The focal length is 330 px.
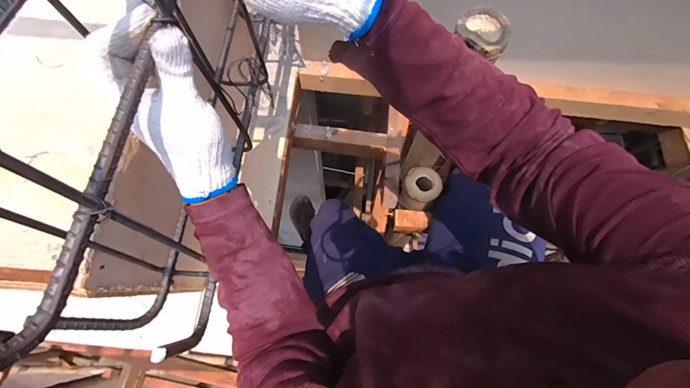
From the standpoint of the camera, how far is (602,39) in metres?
0.588

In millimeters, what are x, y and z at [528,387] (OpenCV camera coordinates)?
(97, 102, 174)

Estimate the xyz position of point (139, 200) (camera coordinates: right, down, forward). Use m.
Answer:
(-0.227, 0.007, 0.362)

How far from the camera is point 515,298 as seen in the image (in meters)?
0.278

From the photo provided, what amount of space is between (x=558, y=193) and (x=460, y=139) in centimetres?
9.7

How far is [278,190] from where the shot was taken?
2.050 ft

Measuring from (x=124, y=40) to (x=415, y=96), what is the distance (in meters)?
0.231

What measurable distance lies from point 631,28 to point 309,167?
116.1cm

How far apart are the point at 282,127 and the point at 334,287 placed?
32.8 centimetres

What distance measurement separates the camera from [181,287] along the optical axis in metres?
0.477

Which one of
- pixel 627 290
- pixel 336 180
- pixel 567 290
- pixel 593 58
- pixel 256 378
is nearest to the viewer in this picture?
pixel 627 290

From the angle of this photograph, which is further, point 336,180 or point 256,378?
point 336,180

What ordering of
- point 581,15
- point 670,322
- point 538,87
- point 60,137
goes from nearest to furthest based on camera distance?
point 670,322
point 60,137
point 581,15
point 538,87

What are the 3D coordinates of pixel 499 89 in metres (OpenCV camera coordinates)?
(0.136, -0.092, 0.289)

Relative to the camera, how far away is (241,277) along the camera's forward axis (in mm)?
318

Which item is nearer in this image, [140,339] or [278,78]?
[140,339]

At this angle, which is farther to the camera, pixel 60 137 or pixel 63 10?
pixel 60 137

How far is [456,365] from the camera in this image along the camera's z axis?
215mm

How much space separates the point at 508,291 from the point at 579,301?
0.253 feet

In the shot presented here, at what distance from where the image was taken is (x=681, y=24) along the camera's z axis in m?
0.542

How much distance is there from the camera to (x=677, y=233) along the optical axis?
0.693ft

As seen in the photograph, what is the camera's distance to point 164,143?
26.7cm

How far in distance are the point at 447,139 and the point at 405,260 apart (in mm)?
269
